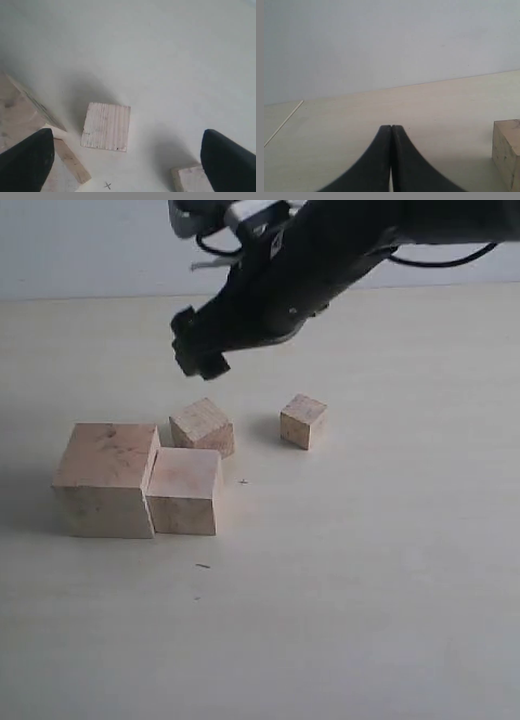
- If the gripper moves 32 mm in the direction it points, is it still short of the smallest cube located at (188, 179), or not? (yes/no)
- yes
- How far do I shift left or right to line up with the smallest cube located at (188, 179)?
- 66 mm to the right
- In the end effector frame, what up/down move lines me up with the smallest cube located at (188, 179)?
- 93 mm down
